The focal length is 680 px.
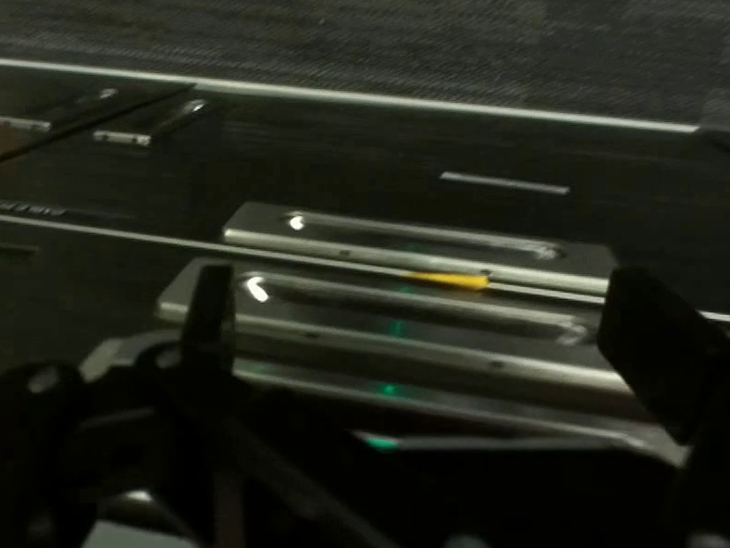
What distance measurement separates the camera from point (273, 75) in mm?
958

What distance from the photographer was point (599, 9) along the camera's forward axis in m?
0.888

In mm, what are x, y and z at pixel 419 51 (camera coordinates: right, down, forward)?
(73, -303, 929)

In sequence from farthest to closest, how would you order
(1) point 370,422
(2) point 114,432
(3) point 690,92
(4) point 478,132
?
(3) point 690,92
(4) point 478,132
(1) point 370,422
(2) point 114,432

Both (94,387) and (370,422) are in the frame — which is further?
(370,422)

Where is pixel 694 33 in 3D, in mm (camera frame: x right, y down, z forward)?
(408, -301, 887)

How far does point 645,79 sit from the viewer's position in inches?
35.96

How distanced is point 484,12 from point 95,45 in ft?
1.819

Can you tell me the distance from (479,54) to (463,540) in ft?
3.026

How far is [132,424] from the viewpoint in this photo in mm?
108

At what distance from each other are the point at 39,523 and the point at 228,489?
2.7 cm

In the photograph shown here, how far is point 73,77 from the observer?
782 millimetres

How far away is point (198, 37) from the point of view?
945mm

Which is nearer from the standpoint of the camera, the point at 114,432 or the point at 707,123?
the point at 114,432

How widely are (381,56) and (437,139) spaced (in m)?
0.347

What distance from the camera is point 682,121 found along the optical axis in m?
0.928

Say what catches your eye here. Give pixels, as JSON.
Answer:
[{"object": "yellow scrap", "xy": [453, 280]}]

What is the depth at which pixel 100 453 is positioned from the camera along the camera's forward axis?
108mm
